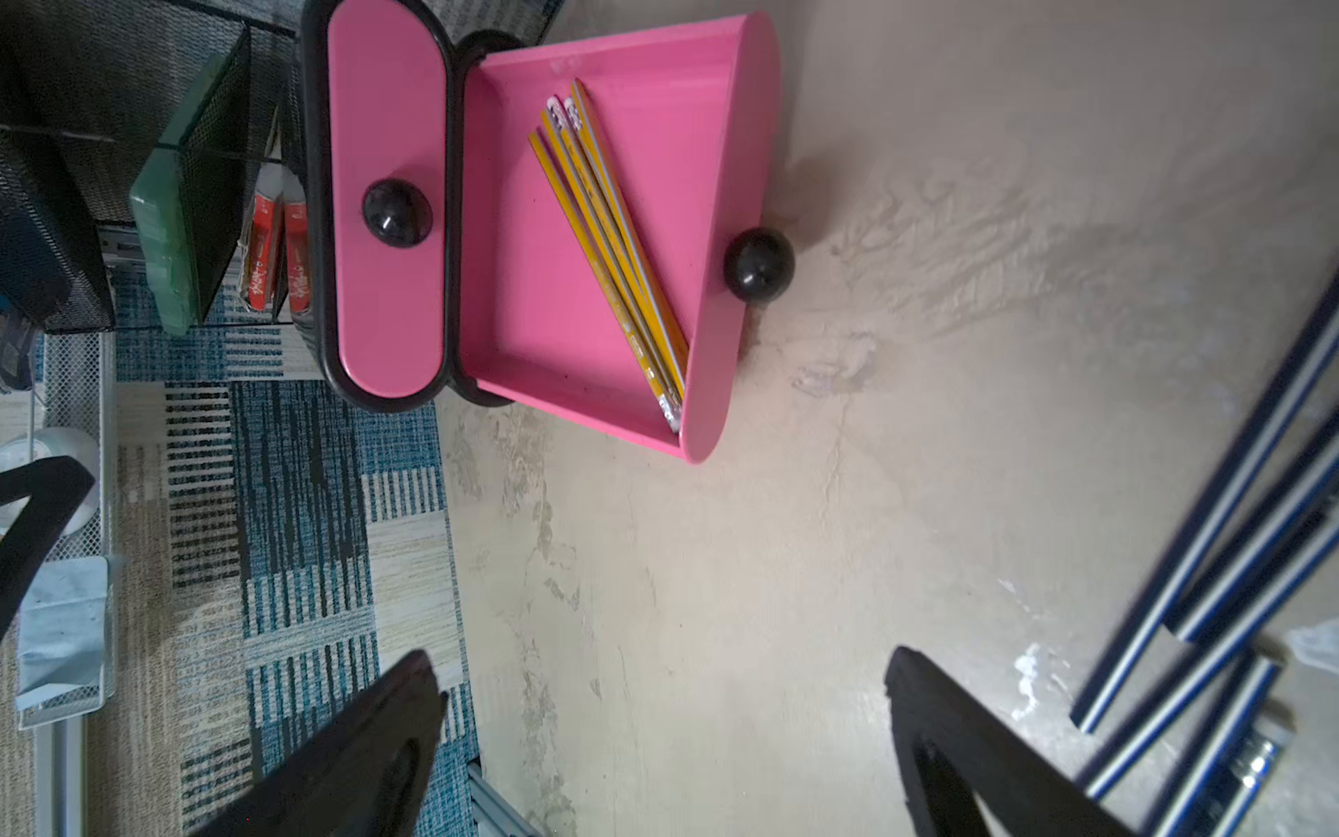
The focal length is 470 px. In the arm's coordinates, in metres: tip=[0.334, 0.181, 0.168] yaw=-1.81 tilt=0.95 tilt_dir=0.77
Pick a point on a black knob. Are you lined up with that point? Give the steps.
Black knob: pixel (397, 210)
Going straight down, the gripper lands at: (950, 542)
Error right in the picture: about -0.187 m
Error up in the picture: about 0.139 m
Picture right, in the arm's axes = (cos(yaw), sin(yaw)) = (cos(-1.81), sin(-1.81)) = (-0.237, -0.972)
Picture up, in the arm's axes = (-sin(yaw), cos(yaw)) = (0.972, -0.237)
Move = error right * picture right + error up * picture up = -0.187 * (-0.237, -0.972) + 0.139 * (0.972, -0.237) = (0.179, 0.149) m
Goal = tip + move = (0.334, 0.181) + (0.179, 0.149) = (0.513, 0.330) m
Length of the move = sqrt(0.179^2 + 0.149^2) = 0.233 m
Lined up (within 0.02 m)? 0.233 >= 0.02, so no
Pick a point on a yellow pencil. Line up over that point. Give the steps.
Yellow pencil: pixel (537, 144)
Going straight down, the gripper lands at: (950, 542)
Error right in the picture: about -0.193 m
Error up in the picture: about 0.196 m
Picture right, in the arm's axes = (cos(yaw), sin(yaw)) = (cos(-1.81), sin(-1.81)) = (-0.237, -0.972)
Picture up, in the arm's axes = (-sin(yaw), cos(yaw)) = (0.972, -0.237)
Move = error right * picture right + error up * picture up = -0.193 * (-0.237, -0.972) + 0.196 * (0.972, -0.237) = (0.236, 0.141) m
Goal = tip + move = (0.334, 0.181) + (0.236, 0.141) = (0.570, 0.322) m
Length of the move = sqrt(0.236^2 + 0.141^2) = 0.275 m
Already lined up (within 0.02 m)? 0.275 >= 0.02, so no
